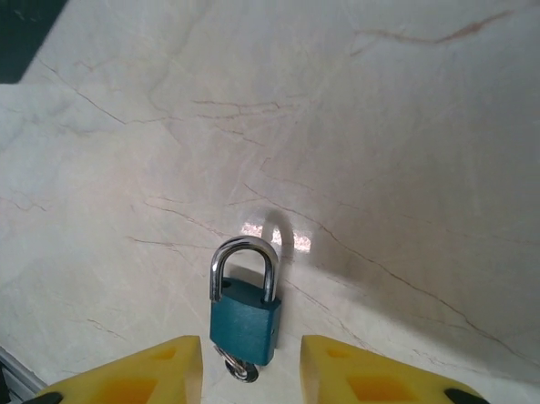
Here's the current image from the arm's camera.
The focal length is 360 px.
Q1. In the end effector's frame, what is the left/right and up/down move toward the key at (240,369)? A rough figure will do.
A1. 3 millimeters to the left, 36 millimeters down

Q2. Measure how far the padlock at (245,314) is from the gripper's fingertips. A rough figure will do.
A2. 25 millimeters

